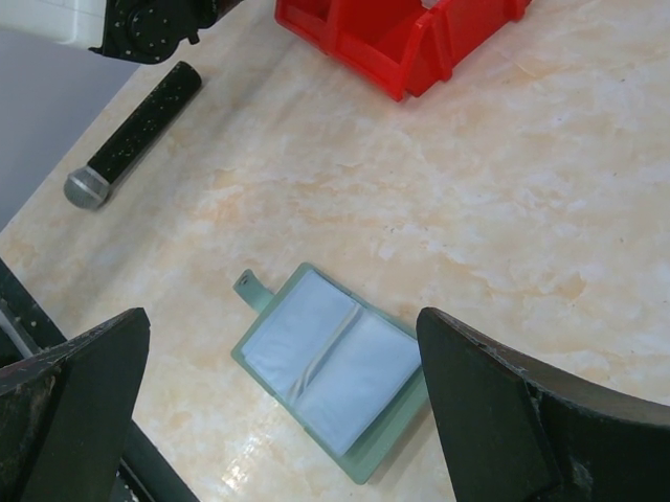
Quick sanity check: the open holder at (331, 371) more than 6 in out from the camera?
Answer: yes
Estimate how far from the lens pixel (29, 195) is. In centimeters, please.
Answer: about 69.1 cm
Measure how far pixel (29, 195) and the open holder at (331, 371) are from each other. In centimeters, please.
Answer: about 63.5 cm
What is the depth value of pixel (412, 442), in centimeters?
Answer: about 30.7 cm
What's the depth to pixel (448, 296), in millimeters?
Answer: about 347 mm
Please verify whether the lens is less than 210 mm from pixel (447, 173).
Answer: no
